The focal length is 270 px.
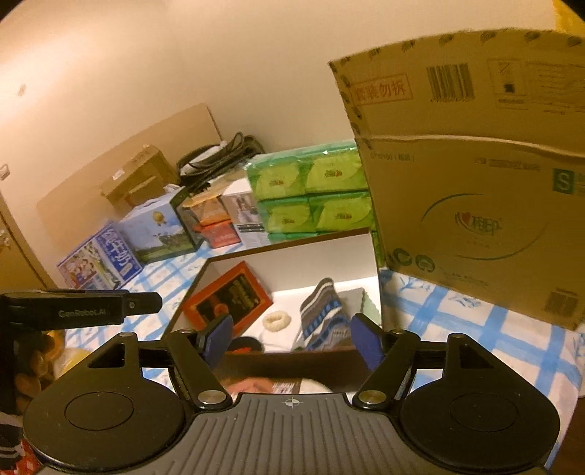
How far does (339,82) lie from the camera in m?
0.342

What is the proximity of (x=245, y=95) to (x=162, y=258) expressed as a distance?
1.003 meters

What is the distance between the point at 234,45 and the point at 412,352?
1.585 m

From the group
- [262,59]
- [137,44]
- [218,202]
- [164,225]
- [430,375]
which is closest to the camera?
[430,375]

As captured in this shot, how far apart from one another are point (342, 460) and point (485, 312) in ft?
1.425

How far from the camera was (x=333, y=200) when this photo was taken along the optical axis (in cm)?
51.0

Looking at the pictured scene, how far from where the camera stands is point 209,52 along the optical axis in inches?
50.37

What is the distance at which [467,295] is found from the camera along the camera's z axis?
390 millimetres

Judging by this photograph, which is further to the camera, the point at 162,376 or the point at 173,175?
the point at 173,175

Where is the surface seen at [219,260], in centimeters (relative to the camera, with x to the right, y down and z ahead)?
(-15.1, 1.7, 55.9)

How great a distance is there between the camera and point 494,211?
27.5cm

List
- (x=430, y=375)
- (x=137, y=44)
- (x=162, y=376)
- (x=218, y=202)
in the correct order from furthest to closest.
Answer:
(x=137, y=44), (x=218, y=202), (x=162, y=376), (x=430, y=375)

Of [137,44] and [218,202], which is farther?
[137,44]

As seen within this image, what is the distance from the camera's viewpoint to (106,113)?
126.9cm

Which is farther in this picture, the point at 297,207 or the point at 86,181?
the point at 86,181

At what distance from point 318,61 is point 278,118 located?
0.419 m

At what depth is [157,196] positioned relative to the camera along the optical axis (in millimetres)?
1247

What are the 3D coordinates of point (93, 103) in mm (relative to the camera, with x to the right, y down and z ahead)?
(-1249, -937, 1193)

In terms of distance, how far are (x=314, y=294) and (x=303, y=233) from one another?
184mm

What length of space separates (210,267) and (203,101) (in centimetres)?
159.3

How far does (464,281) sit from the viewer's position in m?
0.382

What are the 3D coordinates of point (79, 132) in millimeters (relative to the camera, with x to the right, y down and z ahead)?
(-1311, -745, 1188)

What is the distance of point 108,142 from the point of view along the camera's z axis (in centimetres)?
132.9
